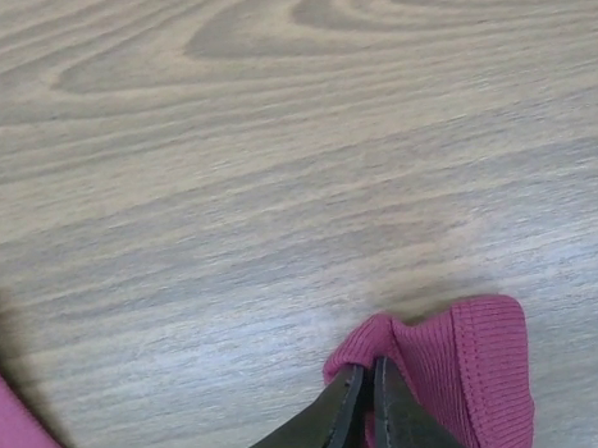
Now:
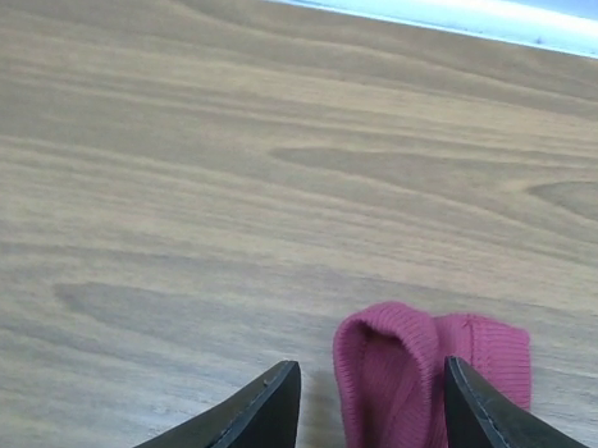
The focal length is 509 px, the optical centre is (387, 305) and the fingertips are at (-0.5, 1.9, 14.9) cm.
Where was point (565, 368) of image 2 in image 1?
[35, 298]
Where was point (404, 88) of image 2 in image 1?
out of view
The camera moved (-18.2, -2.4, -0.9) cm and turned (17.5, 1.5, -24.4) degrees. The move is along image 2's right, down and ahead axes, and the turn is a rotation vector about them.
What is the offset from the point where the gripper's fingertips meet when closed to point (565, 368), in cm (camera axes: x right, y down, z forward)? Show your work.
Match in image 1: (35, 298)
Lens distortion: small
Corrected for the turn = (35, 298) rotated by (-17.5, -1.5, 24.4) degrees = (18, 300)
Disparity in x = 18 - 565 = -547 px
Pixels from centre = 18 - 387 = -369 px
Depth = (focal length · move right - pixels from centre · move ahead) / disparity = (509 · (-18.2) - (-369) · (-0.9)) / (-547) = (-9263.8 - 332.1) / (-547) = -9595.9 / (-547) = 17.5 cm
Right of the camera = (x - centre x) · depth / focal length = (565 - 387) · 17.5 / 509 = 6.1 cm
Down from the camera = (y - centre y) · depth / focal length = (368 - 305) · 17.5 / 509 = 2.2 cm
Offset = (right, down, depth) - fingertips = (6.1, 2.2, 17.5) - (-0.5, 1.9, 14.9) = (6.6, 0.3, 2.6) cm
Between the fingers? no
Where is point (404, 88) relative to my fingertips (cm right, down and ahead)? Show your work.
Match in image 1: out of view, so can't triangulate
Depth by eye ≈ 20.2 cm
Right of the camera = (x - centre x) · depth / focal length = (404 - 387) · 20.2 / 509 = 0.7 cm
Down from the camera = (y - centre y) · depth / focal length = (88 - 305) · 20.2 / 509 = -8.6 cm
Offset = (right, down, depth) - fingertips = (0.7, -8.6, 20.2) - (-0.5, 1.9, 14.9) = (1.2, -10.5, 5.3) cm
Between the fingers? no
